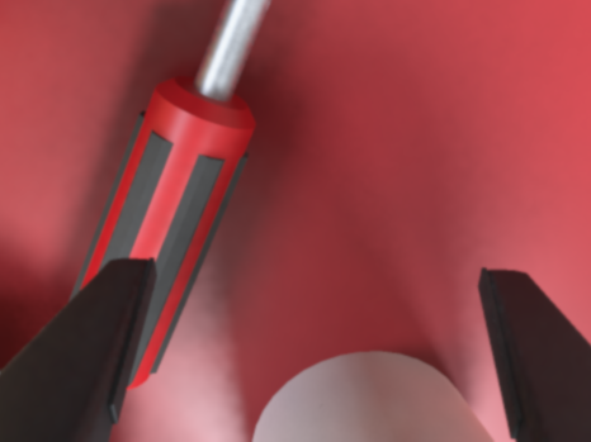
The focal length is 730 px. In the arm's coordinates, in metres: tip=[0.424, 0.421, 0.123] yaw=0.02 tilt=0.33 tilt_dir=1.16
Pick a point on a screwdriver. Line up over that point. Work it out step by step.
Screwdriver: at (201, 123)
Going straight down, the gripper lands at: (285, 152)
Offset right in the picture ≈ -0.019 m
Offset up in the picture ≈ 0.015 m
Picture right, in the arm's axes = (cos(yaw), sin(yaw)) = (cos(0.02), sin(0.02)) = (1.000, 0.020)
Picture up, in the arm's axes = (-sin(yaw), cos(yaw)) = (-0.020, 1.000)
Move = offset right × picture right + offset up × picture up = -0.019 × (1.000, 0.020) + 0.015 × (-0.020, 1.000) = (-0.019, 0.015) m
Goal = tip + move = (0.424, 0.421) + (-0.019, 0.015) = (0.405, 0.436) m
Distance to move = √((-0.019)² + 0.015²) = 0.024 m
Lined up to begin with (within 0.02 m)? 0.024 ≥ 0.02, so no
